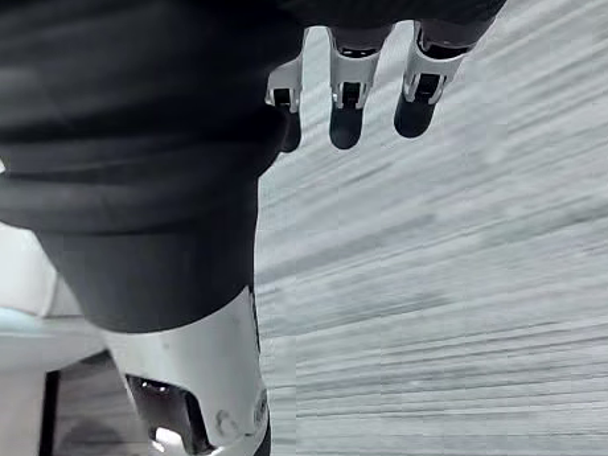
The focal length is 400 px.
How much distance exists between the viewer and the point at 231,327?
76mm

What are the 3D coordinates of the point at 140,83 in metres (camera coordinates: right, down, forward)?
(-0.021, -0.019, 0.050)

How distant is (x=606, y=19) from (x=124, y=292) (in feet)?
2.44

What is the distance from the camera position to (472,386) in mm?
585

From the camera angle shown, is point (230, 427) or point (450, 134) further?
point (450, 134)

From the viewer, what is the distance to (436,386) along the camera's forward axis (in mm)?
615

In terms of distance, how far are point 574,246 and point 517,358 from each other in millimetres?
168

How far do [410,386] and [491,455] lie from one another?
0.13 meters

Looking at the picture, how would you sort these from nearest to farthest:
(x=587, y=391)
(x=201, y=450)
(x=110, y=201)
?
(x=110, y=201) < (x=201, y=450) < (x=587, y=391)

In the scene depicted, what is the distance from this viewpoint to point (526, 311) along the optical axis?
56.3cm

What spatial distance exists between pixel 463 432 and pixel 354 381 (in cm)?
18.4

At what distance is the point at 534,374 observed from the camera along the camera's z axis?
54.3cm

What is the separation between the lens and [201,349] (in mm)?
72

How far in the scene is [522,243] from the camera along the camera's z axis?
583 mm

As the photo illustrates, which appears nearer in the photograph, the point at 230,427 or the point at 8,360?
the point at 230,427

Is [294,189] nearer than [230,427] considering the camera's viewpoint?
No

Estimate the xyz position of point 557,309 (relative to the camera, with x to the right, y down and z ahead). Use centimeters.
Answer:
(33.3, 10.8, 54.3)

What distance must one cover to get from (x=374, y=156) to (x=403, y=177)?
0.261ft

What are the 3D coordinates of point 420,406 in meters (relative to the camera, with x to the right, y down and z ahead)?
(0.178, 0.273, 0.623)

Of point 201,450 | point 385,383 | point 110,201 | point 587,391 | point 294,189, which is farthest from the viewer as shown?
point 294,189

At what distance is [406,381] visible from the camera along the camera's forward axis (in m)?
0.64

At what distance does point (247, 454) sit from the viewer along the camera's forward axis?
0.08 m

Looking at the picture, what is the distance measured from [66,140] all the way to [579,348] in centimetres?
62.3
